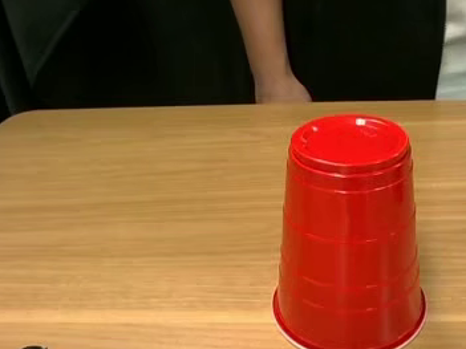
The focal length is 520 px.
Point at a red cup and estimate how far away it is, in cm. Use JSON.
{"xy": [349, 300], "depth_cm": 27.5}
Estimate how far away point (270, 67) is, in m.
0.639
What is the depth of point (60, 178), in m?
0.488
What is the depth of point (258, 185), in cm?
46.1
